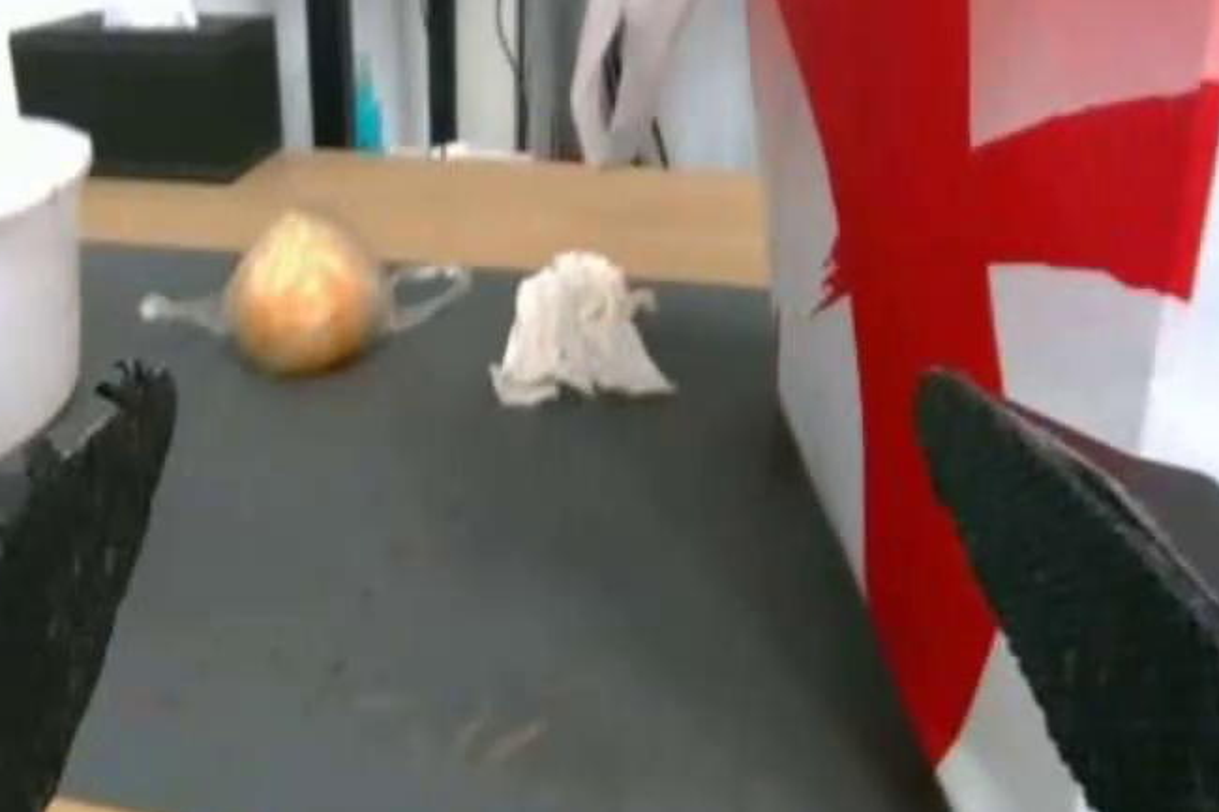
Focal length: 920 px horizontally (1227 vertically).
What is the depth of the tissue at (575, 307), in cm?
51.5
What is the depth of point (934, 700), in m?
0.253
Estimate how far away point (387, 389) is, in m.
0.498
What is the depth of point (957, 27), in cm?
21.3
